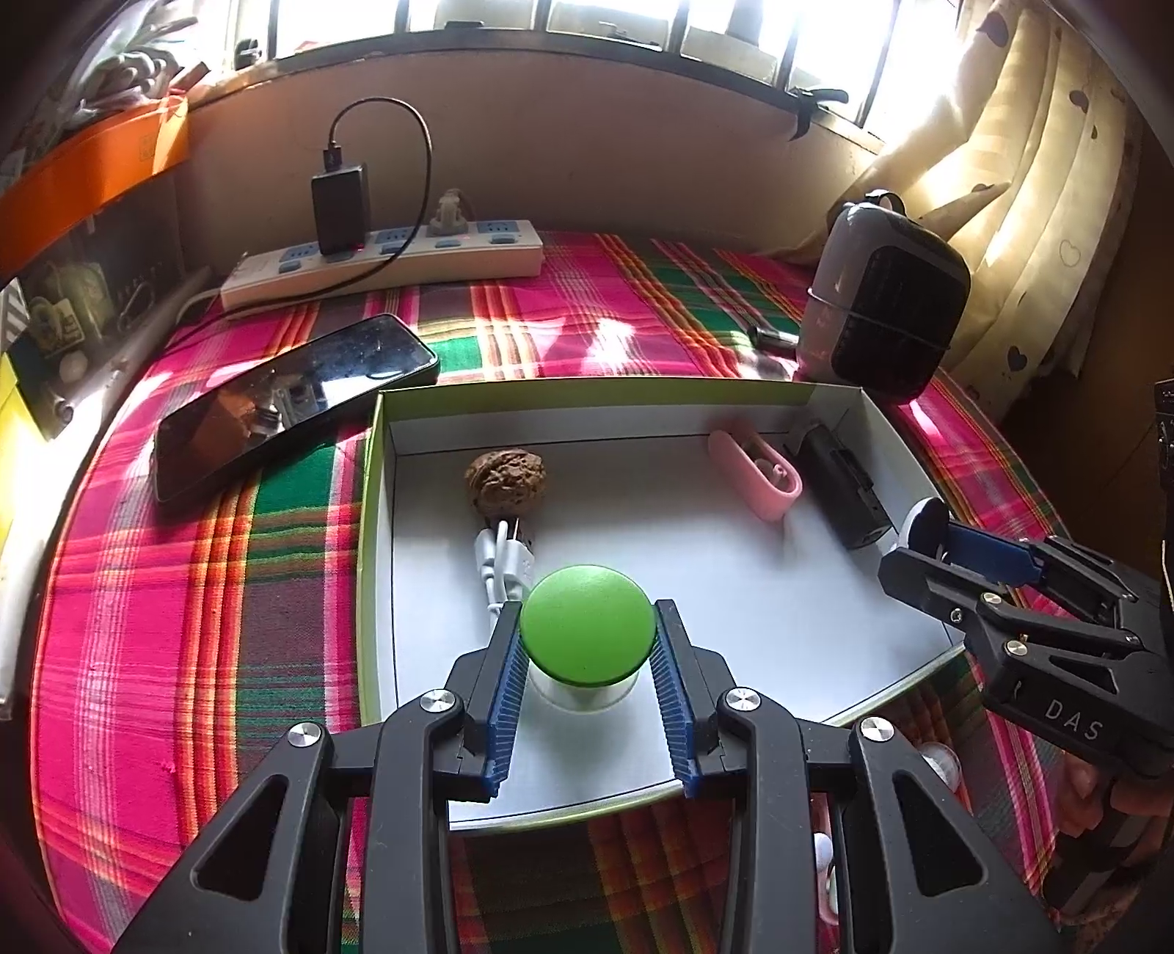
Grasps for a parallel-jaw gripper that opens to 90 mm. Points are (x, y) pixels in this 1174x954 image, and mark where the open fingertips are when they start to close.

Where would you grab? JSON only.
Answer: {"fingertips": [[550, 771], [571, 856]]}

